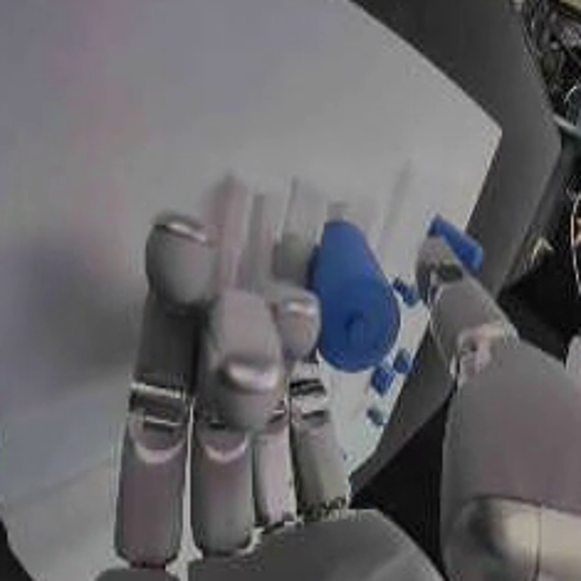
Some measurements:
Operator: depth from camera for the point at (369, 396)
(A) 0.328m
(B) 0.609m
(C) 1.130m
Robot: (A) 0.328m
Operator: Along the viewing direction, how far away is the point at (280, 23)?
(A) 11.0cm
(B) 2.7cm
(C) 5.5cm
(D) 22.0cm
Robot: (A) 11.0cm
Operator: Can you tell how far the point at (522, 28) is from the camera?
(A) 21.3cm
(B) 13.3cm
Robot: (A) 21.3cm
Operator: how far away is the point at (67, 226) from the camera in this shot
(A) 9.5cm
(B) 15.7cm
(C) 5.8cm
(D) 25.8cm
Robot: (A) 9.5cm
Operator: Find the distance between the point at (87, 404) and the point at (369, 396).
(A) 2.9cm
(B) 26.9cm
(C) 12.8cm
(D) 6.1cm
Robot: (B) 26.9cm
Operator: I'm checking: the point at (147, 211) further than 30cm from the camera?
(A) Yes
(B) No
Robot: (B) No
